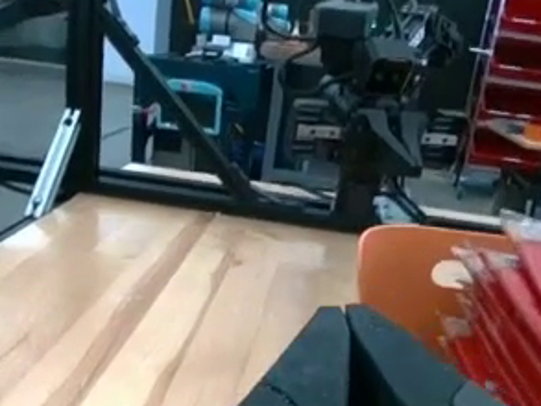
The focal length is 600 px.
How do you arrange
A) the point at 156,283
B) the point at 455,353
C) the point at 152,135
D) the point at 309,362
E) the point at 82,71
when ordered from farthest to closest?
the point at 152,135 → the point at 82,71 → the point at 156,283 → the point at 455,353 → the point at 309,362

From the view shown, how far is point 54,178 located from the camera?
70.7cm

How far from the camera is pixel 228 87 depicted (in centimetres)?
270.0

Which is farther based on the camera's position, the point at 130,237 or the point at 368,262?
the point at 130,237

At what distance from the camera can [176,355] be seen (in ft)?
1.447

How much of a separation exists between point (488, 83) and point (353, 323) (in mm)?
4008

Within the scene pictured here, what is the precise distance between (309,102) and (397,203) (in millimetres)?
279

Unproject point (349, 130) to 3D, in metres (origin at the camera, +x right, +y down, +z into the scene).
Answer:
(0.075, -0.068, 0.569)

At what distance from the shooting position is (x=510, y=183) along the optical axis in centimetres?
306.0

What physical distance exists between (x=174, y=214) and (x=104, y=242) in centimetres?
12.6

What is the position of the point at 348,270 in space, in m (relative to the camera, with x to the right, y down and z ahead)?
(0.083, 0.072, 0.635)

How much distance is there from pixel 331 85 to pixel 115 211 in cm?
30.1

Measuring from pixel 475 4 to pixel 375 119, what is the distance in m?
3.758

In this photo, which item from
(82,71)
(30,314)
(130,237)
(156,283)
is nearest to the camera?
(30,314)

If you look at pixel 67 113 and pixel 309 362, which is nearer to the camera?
pixel 309 362

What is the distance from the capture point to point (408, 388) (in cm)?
7.1

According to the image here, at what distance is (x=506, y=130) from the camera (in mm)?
3225

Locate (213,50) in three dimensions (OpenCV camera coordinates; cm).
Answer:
(-25.5, -68.4, 274.3)

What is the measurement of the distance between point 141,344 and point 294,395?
0.402m

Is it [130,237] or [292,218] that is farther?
[292,218]

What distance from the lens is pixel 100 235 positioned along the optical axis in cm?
64.9

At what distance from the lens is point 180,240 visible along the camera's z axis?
25.94 inches

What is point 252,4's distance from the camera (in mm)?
2620
